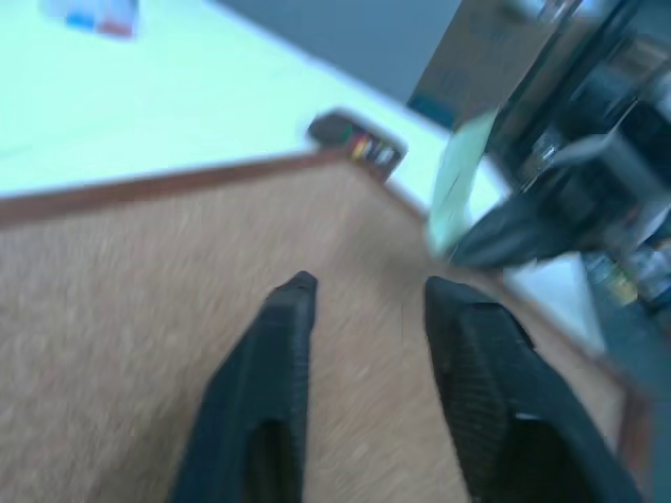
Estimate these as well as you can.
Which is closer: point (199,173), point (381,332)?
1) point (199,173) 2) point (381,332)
2) point (381,332)

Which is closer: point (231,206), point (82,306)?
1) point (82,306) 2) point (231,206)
1) point (82,306)

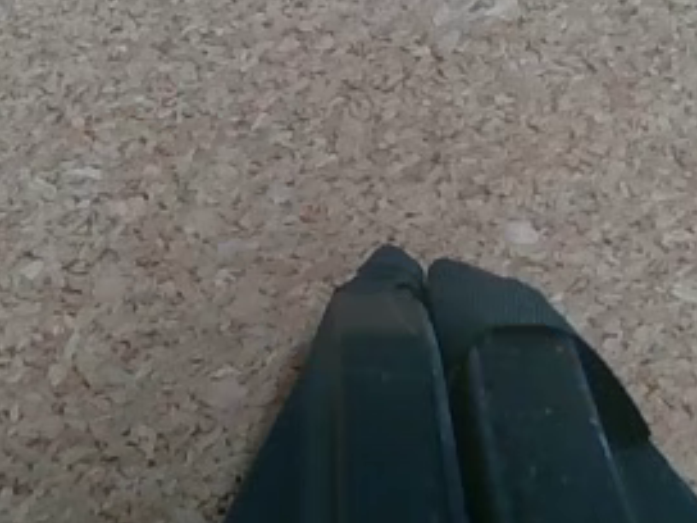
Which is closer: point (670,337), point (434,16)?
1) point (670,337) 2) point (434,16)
1) point (670,337)

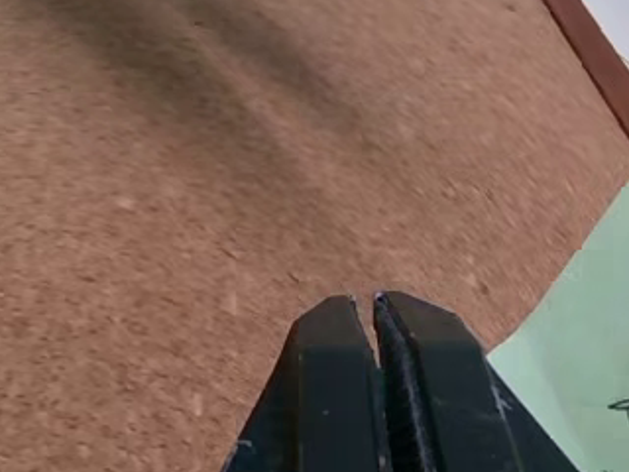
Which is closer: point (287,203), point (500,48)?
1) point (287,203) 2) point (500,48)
1) point (287,203)

